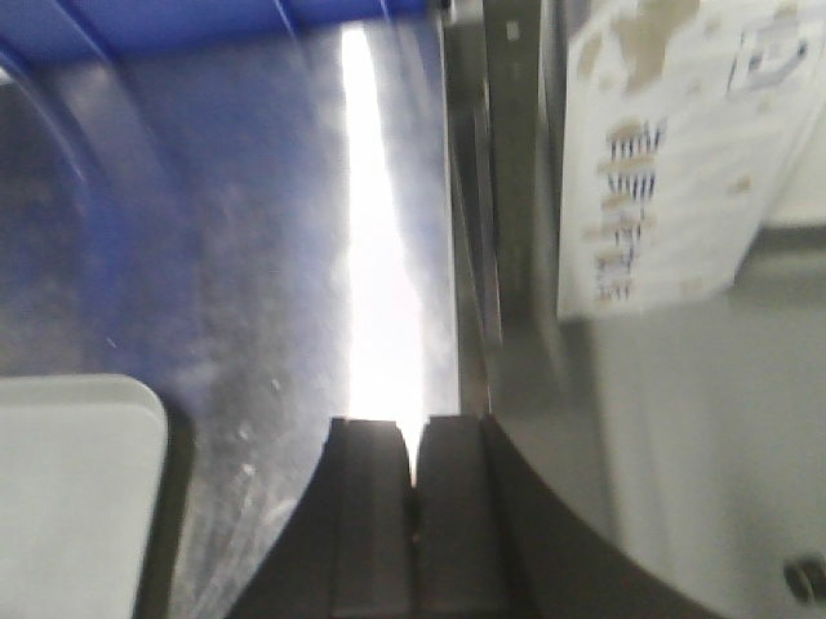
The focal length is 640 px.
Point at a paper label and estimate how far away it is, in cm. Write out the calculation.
Location: (671, 155)
Edges: (563, 159), (790, 159)
Size in pixels = 790 - 563 = 227 px
Real size: about 29.9 cm
Distance from the camera = focal length * real size / size in pixels = 640 * 29.9 / 227 = 84.3 cm
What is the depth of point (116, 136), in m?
0.40
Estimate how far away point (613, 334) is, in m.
1.14
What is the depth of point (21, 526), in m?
0.28
